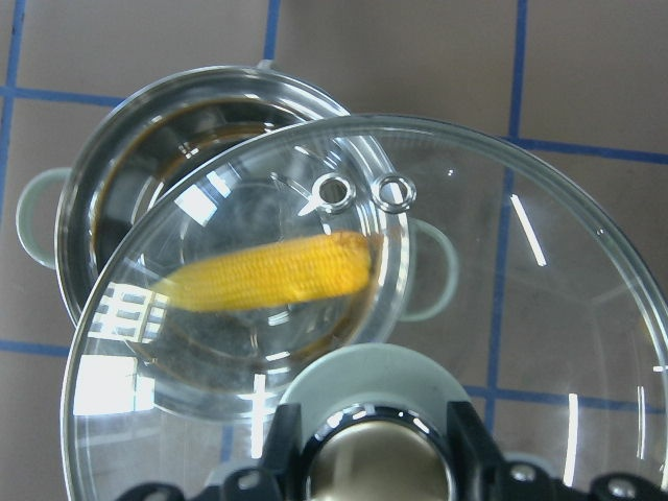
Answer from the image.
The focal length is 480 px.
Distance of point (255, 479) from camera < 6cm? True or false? false
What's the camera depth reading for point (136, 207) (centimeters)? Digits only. 37.7
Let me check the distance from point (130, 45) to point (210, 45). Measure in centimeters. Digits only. 7.6
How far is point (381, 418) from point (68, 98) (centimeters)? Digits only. 46.5
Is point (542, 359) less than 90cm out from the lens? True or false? true
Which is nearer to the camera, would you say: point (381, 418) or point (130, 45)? point (381, 418)
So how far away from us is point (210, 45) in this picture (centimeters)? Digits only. 46.2
